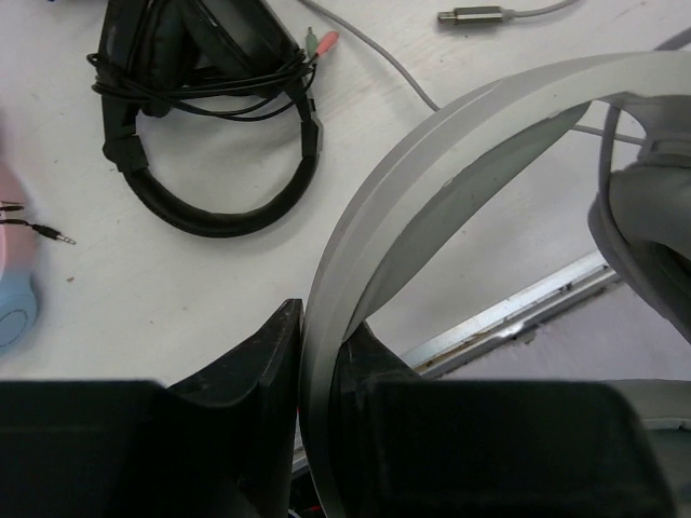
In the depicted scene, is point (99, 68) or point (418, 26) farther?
point (418, 26)

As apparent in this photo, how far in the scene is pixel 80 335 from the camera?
0.38m

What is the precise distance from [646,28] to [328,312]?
0.37 metres

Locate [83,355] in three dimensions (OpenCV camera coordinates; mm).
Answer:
(-233, 85, 386)

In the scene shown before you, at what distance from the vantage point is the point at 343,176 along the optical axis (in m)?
0.35

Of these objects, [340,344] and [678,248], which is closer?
[340,344]

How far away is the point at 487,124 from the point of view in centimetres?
9.2

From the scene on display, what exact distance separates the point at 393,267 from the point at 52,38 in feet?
1.22

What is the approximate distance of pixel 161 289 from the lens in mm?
371

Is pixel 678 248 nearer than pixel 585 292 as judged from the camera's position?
Yes

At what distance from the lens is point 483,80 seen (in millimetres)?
329

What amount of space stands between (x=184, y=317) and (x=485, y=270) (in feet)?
0.87

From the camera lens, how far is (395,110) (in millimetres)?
336

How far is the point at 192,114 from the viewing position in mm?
340

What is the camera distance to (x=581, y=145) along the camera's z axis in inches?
13.25

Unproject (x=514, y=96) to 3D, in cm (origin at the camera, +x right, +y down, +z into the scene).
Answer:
(4.0, -3.7, 9.4)

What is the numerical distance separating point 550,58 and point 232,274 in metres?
0.31
